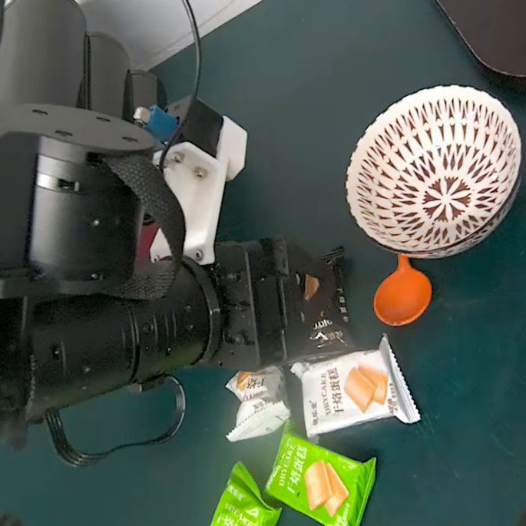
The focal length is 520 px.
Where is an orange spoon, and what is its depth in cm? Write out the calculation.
Position in the image: (405, 294)
Endpoints: (386, 323), (419, 271)
Apparent span = √((419 − 386)² + (323 − 271)²) = 62 px
Real span ≈ 4.2 cm
Depth = focal length × real span / apparent span = 520 × 4.2 / 62 = 35.2 cm
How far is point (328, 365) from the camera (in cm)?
38.3
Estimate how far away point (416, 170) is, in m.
0.379
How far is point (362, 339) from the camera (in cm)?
38.1
